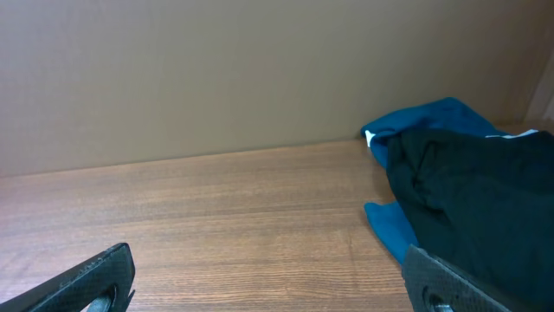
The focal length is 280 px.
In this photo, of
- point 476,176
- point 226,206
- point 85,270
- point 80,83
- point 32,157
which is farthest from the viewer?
point 32,157

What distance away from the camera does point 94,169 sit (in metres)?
0.662

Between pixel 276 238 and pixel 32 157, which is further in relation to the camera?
pixel 32 157

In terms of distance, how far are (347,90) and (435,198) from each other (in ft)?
1.014

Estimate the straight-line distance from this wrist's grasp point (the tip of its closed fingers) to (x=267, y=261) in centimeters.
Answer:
26.1

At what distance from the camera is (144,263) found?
361 mm

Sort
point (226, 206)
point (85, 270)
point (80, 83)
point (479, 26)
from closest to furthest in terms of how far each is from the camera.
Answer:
1. point (85, 270)
2. point (226, 206)
3. point (479, 26)
4. point (80, 83)

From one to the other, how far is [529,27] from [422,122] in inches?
10.22

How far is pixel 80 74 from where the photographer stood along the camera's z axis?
1.854 feet

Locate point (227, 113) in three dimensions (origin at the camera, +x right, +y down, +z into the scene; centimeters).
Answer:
(-10.1, -8.8, 60.2)

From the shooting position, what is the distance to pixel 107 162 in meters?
0.669

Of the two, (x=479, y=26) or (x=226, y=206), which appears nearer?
(x=226, y=206)

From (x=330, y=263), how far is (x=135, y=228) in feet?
0.983

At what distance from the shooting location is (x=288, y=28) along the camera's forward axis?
0.515 metres

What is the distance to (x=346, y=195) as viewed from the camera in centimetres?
43.6

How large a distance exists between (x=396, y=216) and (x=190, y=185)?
362 millimetres

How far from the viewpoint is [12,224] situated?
49.1cm

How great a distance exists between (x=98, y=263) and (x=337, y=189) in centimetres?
40.8

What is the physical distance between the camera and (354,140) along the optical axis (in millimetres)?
615

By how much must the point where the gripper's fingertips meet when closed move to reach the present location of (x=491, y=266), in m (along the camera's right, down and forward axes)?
(0.188, 0.062, 0.146)

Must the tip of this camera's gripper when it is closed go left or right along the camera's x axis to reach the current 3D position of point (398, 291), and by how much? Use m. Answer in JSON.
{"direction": "right", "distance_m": 0.125}

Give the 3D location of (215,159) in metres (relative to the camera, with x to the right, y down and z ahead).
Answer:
(-0.131, 0.011, 0.621)

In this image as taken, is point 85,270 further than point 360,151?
No

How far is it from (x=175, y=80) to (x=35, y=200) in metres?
0.371

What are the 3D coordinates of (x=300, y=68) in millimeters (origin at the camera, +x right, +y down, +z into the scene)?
(52, -169, 552)

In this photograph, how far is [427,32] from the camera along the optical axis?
513 millimetres

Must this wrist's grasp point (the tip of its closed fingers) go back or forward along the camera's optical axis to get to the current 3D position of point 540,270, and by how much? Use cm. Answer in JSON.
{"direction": "forward", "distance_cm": 12.3}
